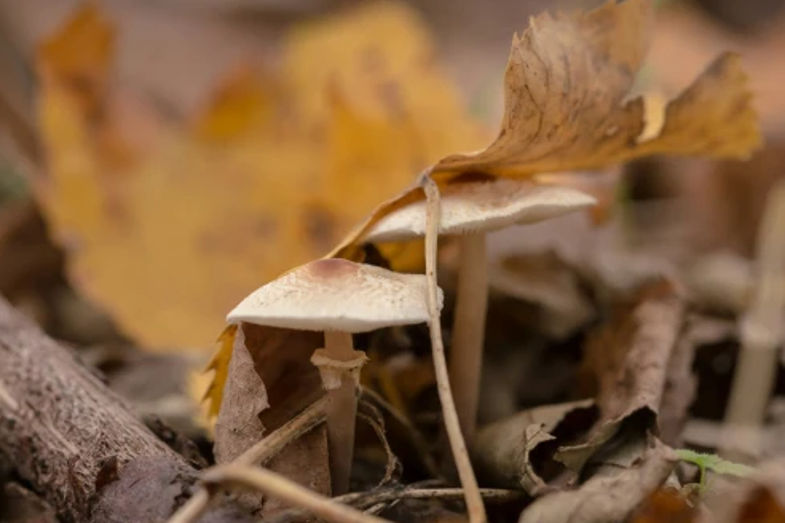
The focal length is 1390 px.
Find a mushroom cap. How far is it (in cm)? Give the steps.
Location: (482, 209)
Edges: (364, 236), (592, 195)
Size in the image = √((592 − 364)² + (236 − 195)²) = 232 px
Real size ≈ 2.2 cm
Depth = focal length × real size ÷ size in the image = 1390 × 2.2 ÷ 232 = 13.2 cm
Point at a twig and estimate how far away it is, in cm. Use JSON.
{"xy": [753, 364], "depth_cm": 16.7}
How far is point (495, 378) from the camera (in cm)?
15.6
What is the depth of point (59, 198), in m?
0.203
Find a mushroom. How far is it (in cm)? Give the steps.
Location: (473, 260)
Edges: (463, 432), (495, 180)
Size in the image = √((495 − 463)² + (432 − 180)²) = 254 px
Real size ≈ 2.5 cm
Depth = focal length × real size ÷ size in the image = 1390 × 2.5 ÷ 254 = 13.7 cm
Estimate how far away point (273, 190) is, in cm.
21.9
